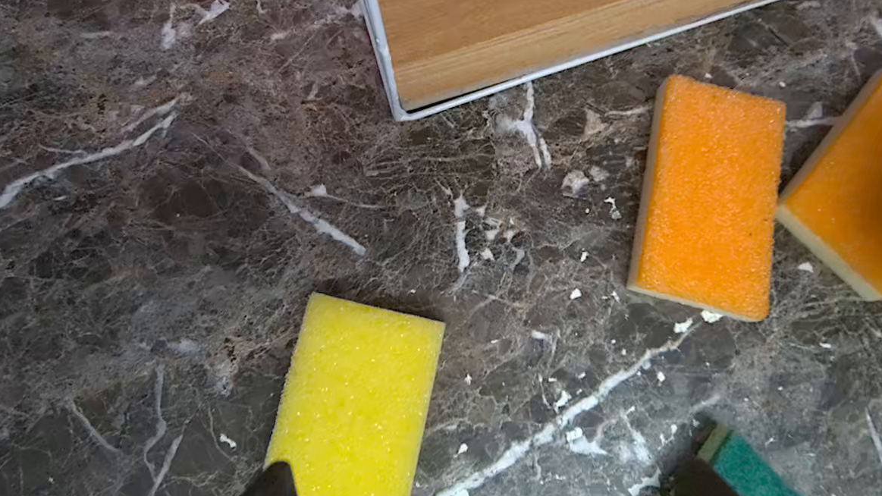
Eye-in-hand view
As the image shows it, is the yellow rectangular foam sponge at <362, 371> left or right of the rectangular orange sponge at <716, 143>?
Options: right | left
left
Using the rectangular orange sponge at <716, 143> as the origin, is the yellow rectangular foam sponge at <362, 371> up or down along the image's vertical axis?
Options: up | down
down
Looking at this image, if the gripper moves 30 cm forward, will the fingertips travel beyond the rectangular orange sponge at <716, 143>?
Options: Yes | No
Yes
